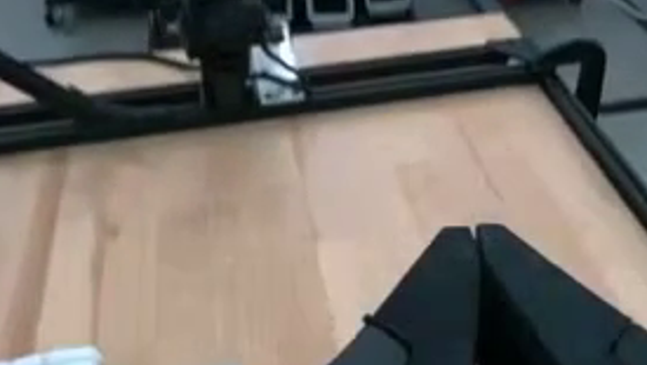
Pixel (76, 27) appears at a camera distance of 2579 millimeters.
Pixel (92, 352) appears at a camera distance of 587 millimeters.
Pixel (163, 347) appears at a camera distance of 609 millimeters.
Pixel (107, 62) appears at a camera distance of 935 millimeters.
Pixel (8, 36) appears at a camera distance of 2540 millimeters.
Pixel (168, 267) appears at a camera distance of 676 millimeters.
